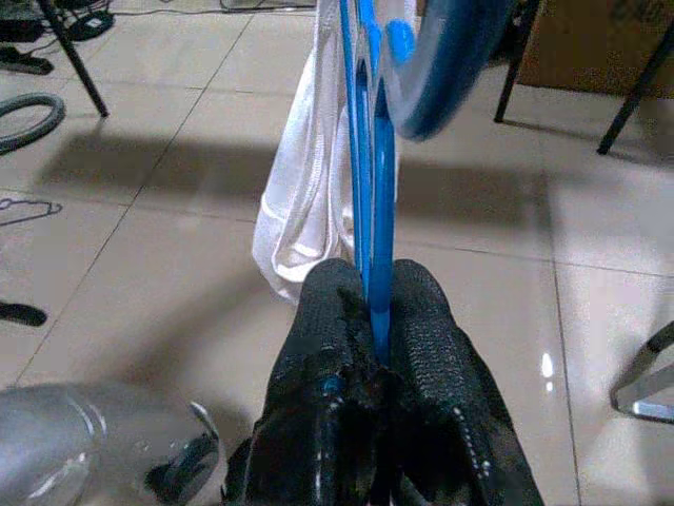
The estimated depth of the spot at (576,284) from the camera is 938 mm.
Measured from the camera, the spot at (363,361) is 63 mm away.
The nearer to the camera, of the spot at (631,273) and the spot at (643,434), is the spot at (643,434).
The estimated depth of the spot at (579,391) from the camera is 811 mm.
